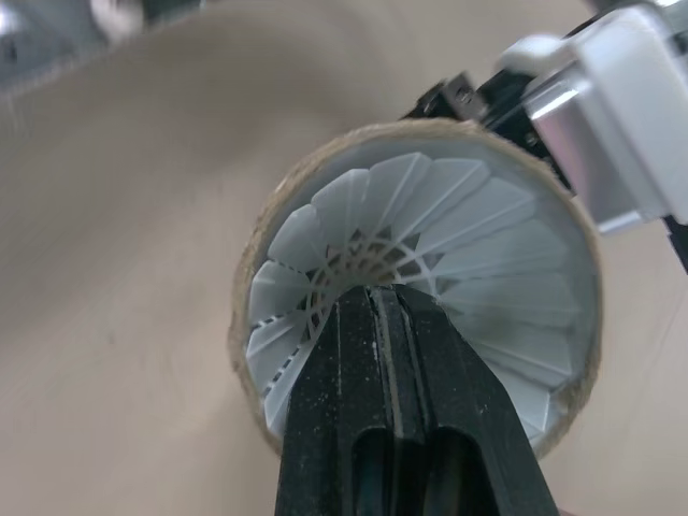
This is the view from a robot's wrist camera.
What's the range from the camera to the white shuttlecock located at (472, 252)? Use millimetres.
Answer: 105 mm or so.
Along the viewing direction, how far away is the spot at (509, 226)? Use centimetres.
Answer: Estimated at 9.8 cm.
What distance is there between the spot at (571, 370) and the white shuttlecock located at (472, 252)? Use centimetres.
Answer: Around 3.4 cm, point to point.
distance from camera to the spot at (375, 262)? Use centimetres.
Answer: Its depth is about 11.3 cm.
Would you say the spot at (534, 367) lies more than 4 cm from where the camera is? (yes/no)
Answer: Yes.
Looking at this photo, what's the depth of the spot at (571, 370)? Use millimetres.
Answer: Estimated at 92 mm.
